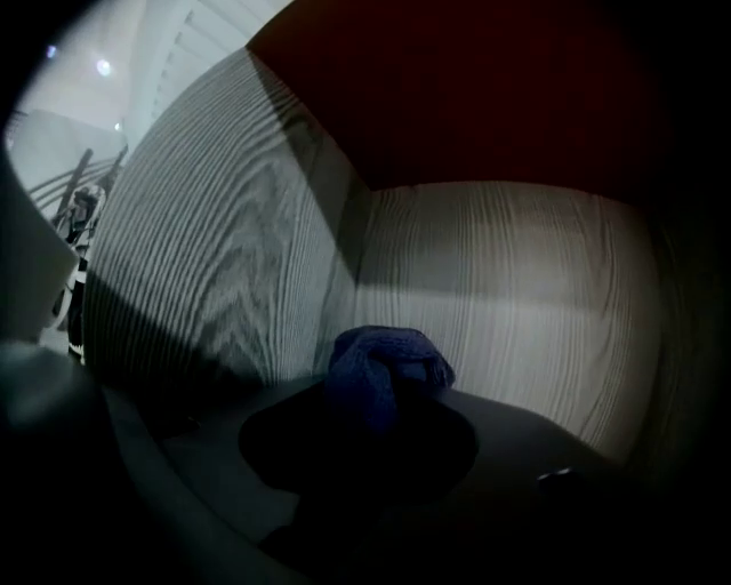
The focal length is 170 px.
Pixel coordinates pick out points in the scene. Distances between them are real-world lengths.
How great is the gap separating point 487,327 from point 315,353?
10.4 centimetres

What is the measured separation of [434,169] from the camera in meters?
0.103

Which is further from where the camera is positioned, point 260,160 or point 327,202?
point 327,202

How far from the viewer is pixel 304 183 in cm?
7.9

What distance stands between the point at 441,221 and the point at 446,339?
8.0 cm

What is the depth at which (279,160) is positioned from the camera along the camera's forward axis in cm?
6.4

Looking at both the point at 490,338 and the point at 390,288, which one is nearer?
the point at 490,338

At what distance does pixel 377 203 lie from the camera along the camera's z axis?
136mm

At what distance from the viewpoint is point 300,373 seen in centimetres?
9.0

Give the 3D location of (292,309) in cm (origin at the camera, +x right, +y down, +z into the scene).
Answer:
(-3.6, 0.9, 8.3)

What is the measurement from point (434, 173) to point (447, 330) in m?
0.110

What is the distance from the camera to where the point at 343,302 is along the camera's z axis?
0.121m

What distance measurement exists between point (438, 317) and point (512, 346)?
48mm

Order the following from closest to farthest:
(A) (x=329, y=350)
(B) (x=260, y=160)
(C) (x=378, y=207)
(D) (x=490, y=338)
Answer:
1. (B) (x=260, y=160)
2. (D) (x=490, y=338)
3. (A) (x=329, y=350)
4. (C) (x=378, y=207)

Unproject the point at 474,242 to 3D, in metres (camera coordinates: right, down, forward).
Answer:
(0.071, -0.031, 0.098)

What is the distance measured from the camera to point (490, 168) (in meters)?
0.086

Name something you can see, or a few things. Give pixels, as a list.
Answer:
- bunched dark blue cloth (385, 358)

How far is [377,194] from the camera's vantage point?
0.452ft
